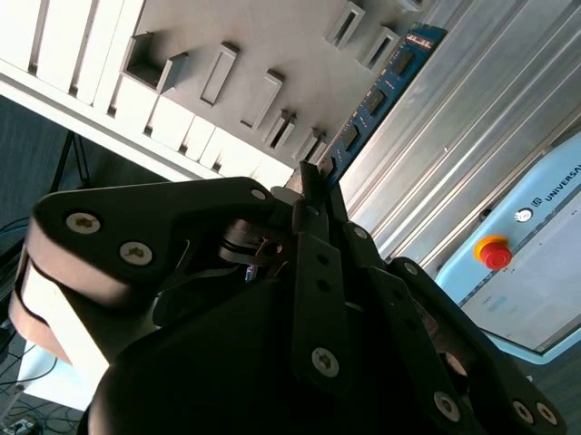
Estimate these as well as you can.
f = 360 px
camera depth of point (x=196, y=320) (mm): 71
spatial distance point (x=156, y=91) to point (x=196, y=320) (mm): 285
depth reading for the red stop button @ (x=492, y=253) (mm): 373
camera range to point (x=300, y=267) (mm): 91
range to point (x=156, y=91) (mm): 308
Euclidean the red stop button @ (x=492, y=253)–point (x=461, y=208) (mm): 60
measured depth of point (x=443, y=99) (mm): 346
